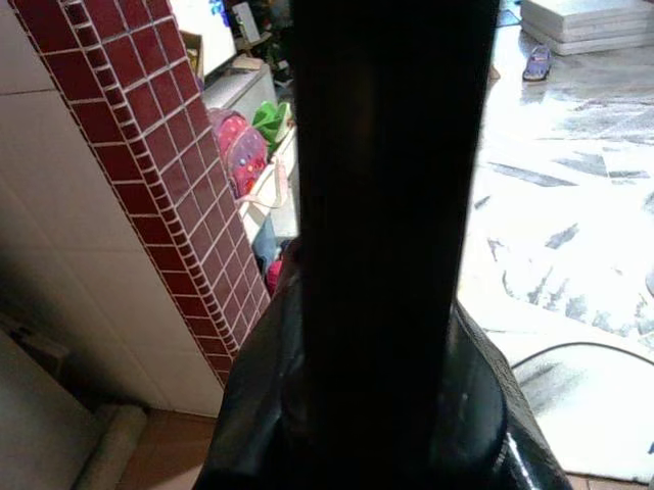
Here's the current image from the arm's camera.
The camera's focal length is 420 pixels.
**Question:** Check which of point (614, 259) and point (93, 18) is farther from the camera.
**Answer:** Point (614, 259).

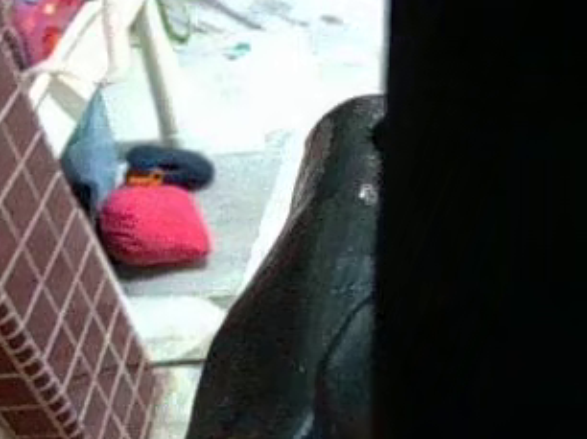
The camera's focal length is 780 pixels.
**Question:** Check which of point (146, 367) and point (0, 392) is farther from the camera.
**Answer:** Point (146, 367).

